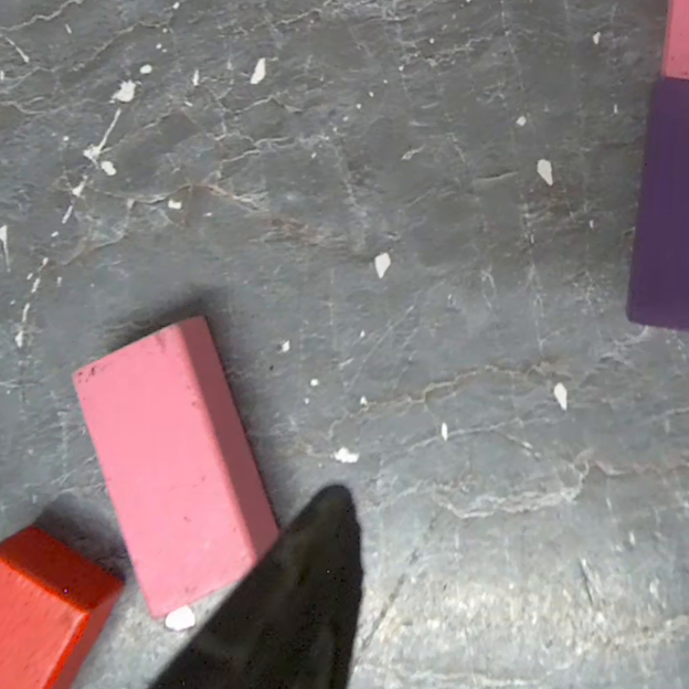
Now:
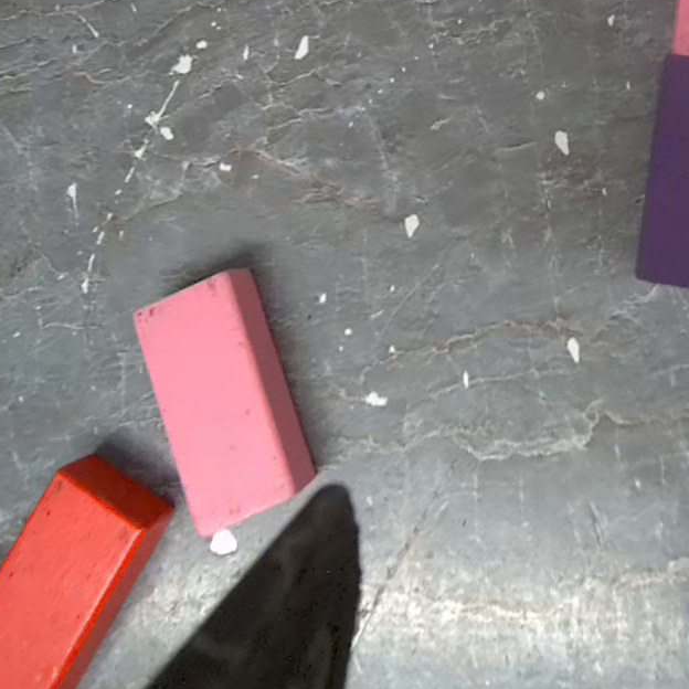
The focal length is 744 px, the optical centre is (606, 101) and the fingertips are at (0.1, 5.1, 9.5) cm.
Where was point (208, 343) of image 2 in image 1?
[158, 403]
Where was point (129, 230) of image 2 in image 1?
[68, 276]
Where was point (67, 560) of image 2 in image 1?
[2, 650]
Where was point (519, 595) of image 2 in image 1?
[505, 663]
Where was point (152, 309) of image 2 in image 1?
[95, 367]
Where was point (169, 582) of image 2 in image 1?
[118, 668]
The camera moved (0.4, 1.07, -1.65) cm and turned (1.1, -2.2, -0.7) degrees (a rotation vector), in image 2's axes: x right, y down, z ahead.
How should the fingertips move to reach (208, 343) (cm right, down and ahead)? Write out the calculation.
In image 1: (158, 403)
Lens distortion: small
With the camera's turn undone = (158, 403) rotated by (-1.1, 2.2, 0.7) degrees = (189, 408)
Parallax in y = 408 - 343 = 65 px
Pixels from centre = 408 - 101 = 307 px
Depth = (focal length * move down - pixels from centre * move ahead) / parallax = (744 * 1.07 - 307 * (-1.65)) / 65 = (796.08 - (-506.55)) / 65 = 1302.63 / 65 = 20.0 cm
Right of the camera ≈ -10.7 cm
Down from the camera ≈ 6.1 cm
Offset = (right, down, depth) - fingertips = (-10.7, 6.1, 20.0) - (0.1, 5.1, 9.5) = (-10.8, 1.0, 10.5) cm
Would closing now pinch that exact spot? no
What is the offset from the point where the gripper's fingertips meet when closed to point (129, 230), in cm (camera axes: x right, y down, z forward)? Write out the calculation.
In image 1: (68, 276)
Lens distortion: small
With the camera's turn undone = (68, 276) rotated by (-1.1, 2.2, 0.7) degrees = (106, 280)
Parallax in y = 280 - 230 = 50 px
Pixels from centre = 280 - 101 = 179 px
Depth = (focal length * move down - pixels from centre * move ahead) / parallax = (744 * 1.07 - 179 * (-1.65)) / 50 = (796.08 - (-295.35)) / 50 = 1091.43 / 50 = 21.8 cm
Right of the camera ≈ -13.9 cm
Down from the camera ≈ 3.5 cm
Offset = (right, down, depth) - fingertips = (-13.9, 3.5, 21.8) - (0.1, 5.1, 9.5) = (-14.0, -1.6, 12.3) cm
Would closing now pinch that exact spot? no
